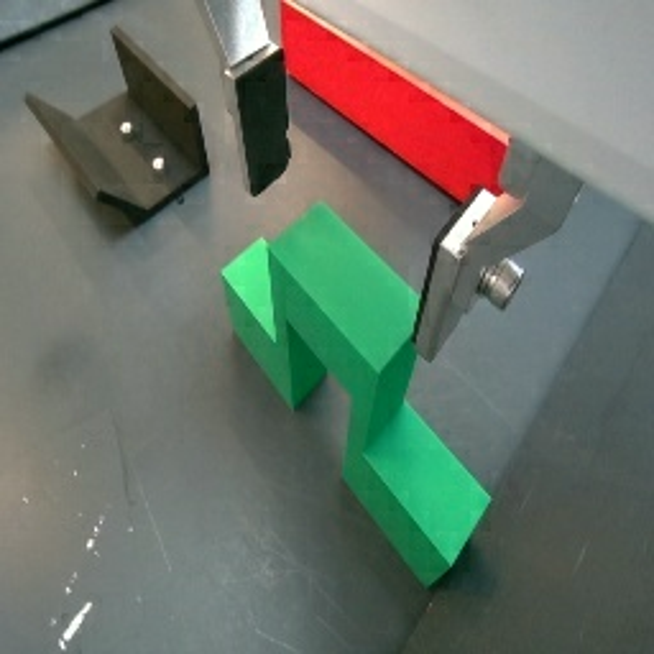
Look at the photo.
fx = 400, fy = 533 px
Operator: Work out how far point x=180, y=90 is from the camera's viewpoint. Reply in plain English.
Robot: That's 11.6 inches.
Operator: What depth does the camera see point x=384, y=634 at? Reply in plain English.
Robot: The camera is 7.4 inches from point x=384, y=634.
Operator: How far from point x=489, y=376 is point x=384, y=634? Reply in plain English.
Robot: Just about 5.1 inches.
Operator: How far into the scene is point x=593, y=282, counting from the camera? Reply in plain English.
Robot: Roughly 11.1 inches from the viewpoint.
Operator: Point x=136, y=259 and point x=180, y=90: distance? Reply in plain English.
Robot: Just about 3.9 inches.
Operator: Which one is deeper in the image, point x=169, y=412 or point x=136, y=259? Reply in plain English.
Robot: The more distant is point x=136, y=259.
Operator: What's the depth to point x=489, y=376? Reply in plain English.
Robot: The camera is 9.8 inches from point x=489, y=376.
